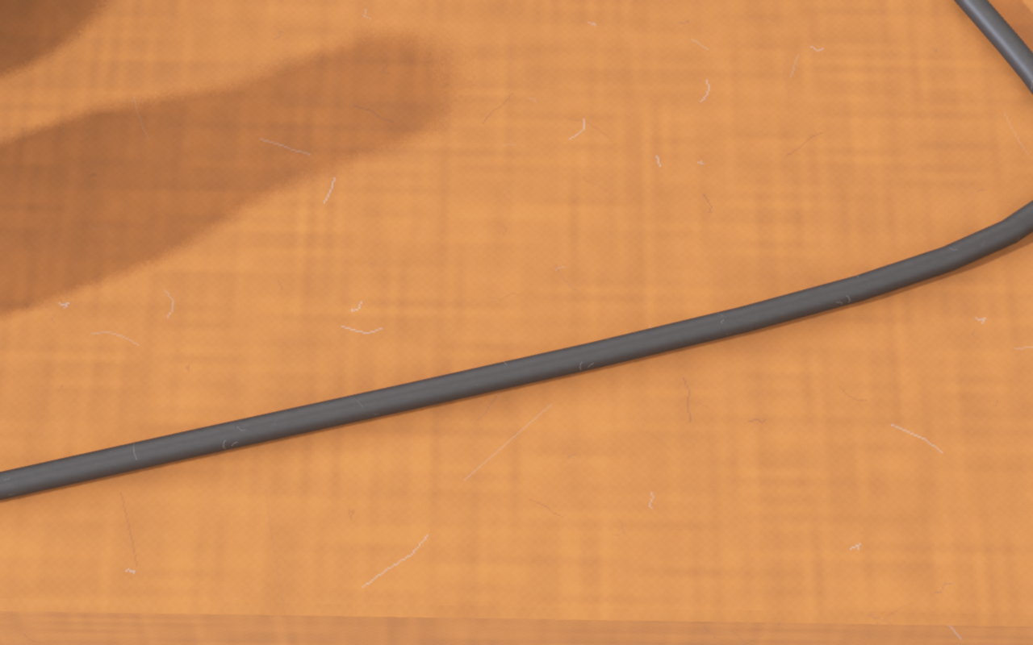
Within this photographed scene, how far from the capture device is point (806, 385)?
52.7 cm

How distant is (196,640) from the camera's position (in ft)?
1.685

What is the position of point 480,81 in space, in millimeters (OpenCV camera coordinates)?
(-9, -59, 567)

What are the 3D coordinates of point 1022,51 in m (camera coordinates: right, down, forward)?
(0.123, -0.066, 0.567)

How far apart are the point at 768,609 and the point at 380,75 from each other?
0.164m

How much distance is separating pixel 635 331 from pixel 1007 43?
12.4 cm

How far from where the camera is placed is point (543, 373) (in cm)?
52.3

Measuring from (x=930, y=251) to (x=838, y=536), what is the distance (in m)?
0.074

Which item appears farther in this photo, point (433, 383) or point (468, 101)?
point (468, 101)

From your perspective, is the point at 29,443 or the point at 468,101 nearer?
the point at 29,443

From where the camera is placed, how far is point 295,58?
57.0 centimetres

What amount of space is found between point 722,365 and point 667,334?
15 mm

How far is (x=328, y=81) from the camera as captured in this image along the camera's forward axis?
0.567 m

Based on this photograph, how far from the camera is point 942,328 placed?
535mm

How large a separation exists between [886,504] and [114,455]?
0.557 feet

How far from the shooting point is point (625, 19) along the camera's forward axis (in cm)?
57.7

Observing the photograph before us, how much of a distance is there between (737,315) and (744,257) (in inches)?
0.80

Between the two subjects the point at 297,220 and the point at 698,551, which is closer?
the point at 698,551

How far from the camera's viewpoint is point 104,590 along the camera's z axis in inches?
19.70

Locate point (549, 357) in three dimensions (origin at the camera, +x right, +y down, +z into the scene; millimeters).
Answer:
(7, 8, 523)

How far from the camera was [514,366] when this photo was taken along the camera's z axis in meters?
0.522
